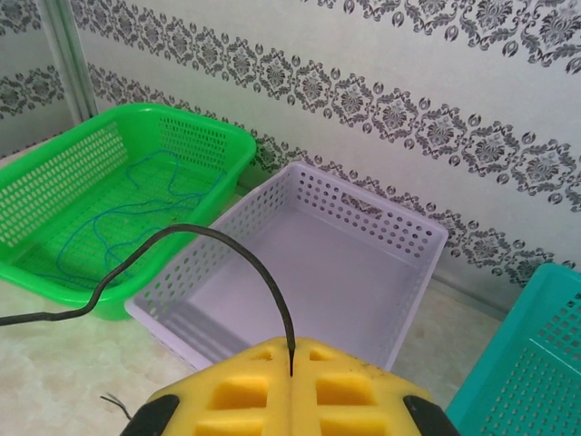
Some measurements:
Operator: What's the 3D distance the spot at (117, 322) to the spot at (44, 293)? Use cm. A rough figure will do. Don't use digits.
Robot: ten centimetres
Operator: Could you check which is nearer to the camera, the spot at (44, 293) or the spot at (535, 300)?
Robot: the spot at (44, 293)
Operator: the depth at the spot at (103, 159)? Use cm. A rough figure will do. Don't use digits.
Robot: fifty-eight centimetres
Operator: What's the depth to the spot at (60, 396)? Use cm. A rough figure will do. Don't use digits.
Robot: thirty-six centimetres
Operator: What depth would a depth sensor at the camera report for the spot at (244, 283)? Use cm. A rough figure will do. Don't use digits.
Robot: forty-eight centimetres
